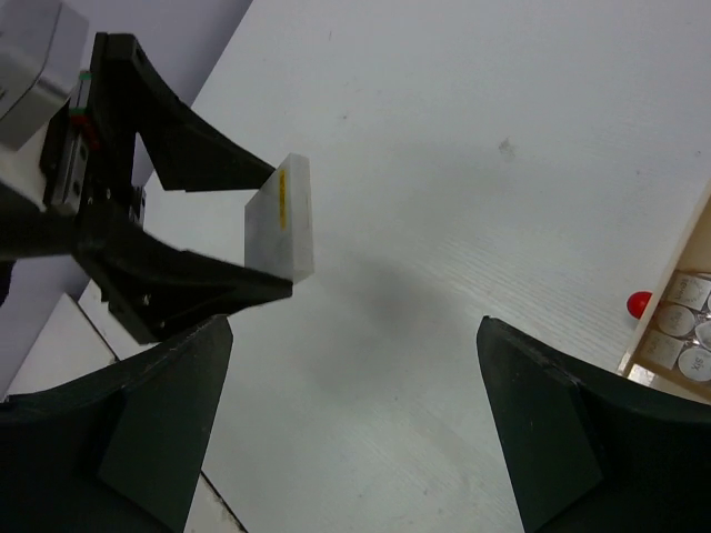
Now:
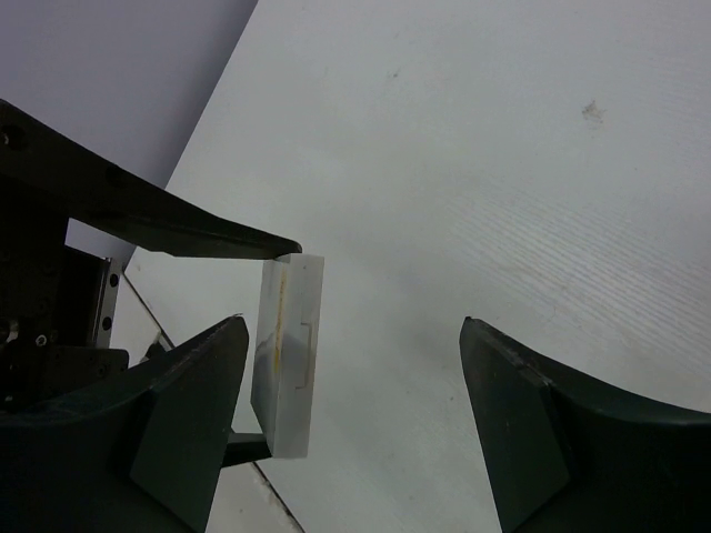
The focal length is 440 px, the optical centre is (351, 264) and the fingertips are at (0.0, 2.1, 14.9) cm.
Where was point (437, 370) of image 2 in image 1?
[383, 373]
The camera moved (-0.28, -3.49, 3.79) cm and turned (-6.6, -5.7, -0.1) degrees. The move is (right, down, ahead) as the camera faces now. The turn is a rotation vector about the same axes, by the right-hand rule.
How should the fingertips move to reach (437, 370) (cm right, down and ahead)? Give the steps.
In image 1: (383, 373)
Lens distortion: small
Corrected for the turn = (383, 373) rotated by (6.6, 5.7, 0.1) degrees = (426, 322)
Disparity in y = 322 - 370 = -48 px
Pixels from centre = 322 - 264 = 58 px
Depth = (focal length * move down - pixels from centre * move ahead) / disparity = (440 * (-3.49) - 58 * 3.79) / (-48) = (-1535.6 - 219.82) / (-48) = -1755.42 / (-48) = 36.6 cm
Right of the camera = (x - centre x) * depth / focal length = (437 - 351) * 36.6 / 440 = 7.2 cm
Down from the camera = (y - centre y) * depth / focal length = (370 - 264) * 36.6 / 440 = 8.8 cm
Offset = (right, down, depth) - fingertips = (7.2, 8.8, 36.6) - (0.0, 2.1, 14.9) = (7.2, 6.7, 21.7) cm
Would the fingertips close on that exact spot? no
